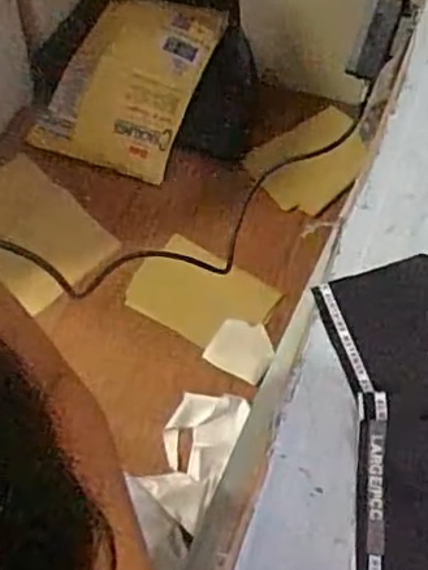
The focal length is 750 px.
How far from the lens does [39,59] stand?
1.478 m

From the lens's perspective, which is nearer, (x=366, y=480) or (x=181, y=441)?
(x=366, y=480)

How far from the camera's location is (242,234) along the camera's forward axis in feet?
4.511

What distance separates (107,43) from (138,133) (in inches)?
7.81

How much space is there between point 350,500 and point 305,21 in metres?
1.674

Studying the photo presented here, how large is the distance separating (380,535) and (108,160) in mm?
1155

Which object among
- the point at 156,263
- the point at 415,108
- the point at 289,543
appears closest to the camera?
the point at 289,543

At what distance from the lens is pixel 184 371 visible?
48.40 inches

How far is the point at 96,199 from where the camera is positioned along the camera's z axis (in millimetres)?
1443

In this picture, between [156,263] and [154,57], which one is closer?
[156,263]

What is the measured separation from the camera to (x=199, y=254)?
135.7cm

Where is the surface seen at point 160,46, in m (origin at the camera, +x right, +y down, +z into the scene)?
(-0.107, -0.476, 1.475)

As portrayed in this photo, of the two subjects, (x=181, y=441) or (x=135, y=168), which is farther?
(x=135, y=168)

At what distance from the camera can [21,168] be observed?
1450mm

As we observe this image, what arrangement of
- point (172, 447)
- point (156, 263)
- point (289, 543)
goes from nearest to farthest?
point (289, 543)
point (172, 447)
point (156, 263)

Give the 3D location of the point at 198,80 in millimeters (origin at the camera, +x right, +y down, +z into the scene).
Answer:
(-31, -407, 1469)

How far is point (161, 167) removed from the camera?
1.444m

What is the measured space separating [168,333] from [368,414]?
0.844 meters

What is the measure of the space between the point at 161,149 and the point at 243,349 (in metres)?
0.450

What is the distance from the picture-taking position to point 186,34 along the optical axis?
4.861 feet

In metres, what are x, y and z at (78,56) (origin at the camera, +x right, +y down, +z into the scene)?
(-0.269, -0.454, 1.477)

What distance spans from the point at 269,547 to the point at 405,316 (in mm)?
154

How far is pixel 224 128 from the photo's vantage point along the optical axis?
1452 millimetres
